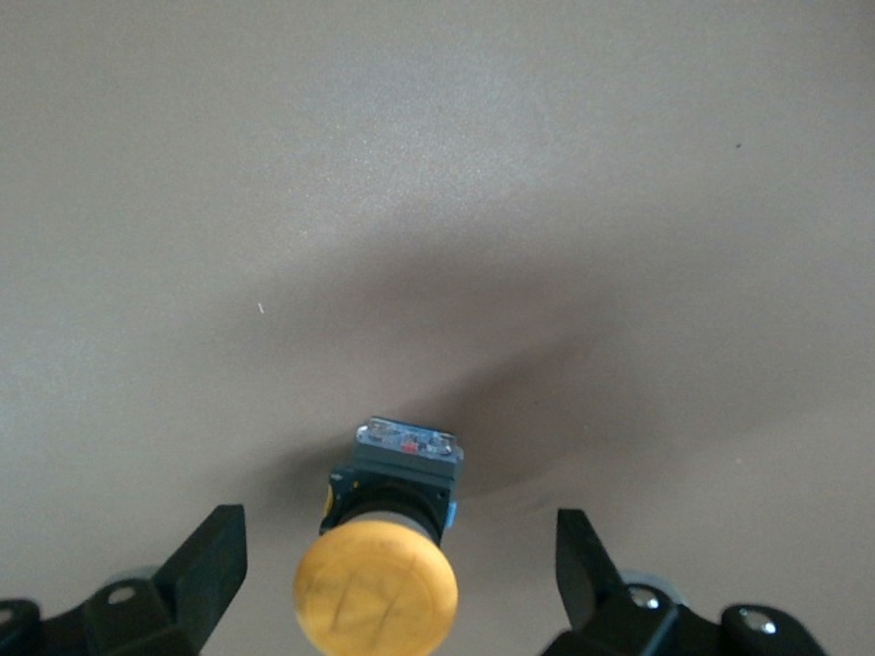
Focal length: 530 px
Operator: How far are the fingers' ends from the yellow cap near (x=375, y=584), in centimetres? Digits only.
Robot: 4.4
